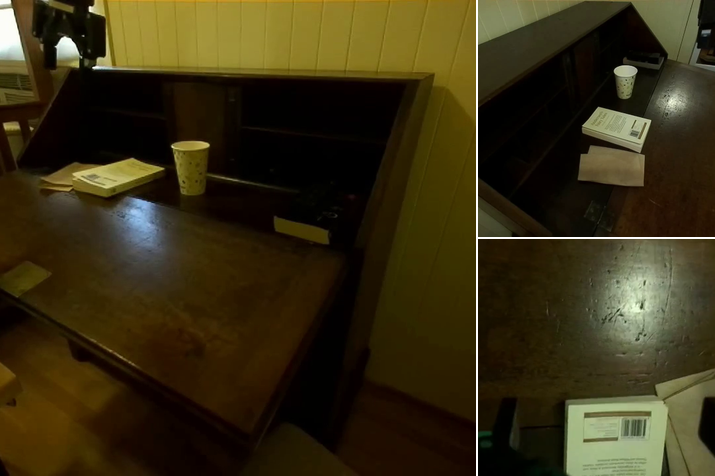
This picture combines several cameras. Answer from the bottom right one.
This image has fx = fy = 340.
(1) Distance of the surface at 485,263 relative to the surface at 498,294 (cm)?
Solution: 4 cm.
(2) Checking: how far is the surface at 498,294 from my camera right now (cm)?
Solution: 39 cm.
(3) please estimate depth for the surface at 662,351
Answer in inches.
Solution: 18 in.
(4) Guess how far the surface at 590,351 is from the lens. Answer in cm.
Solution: 44 cm.
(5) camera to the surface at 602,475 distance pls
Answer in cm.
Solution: 44 cm.
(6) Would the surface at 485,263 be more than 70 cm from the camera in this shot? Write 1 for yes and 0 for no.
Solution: 0
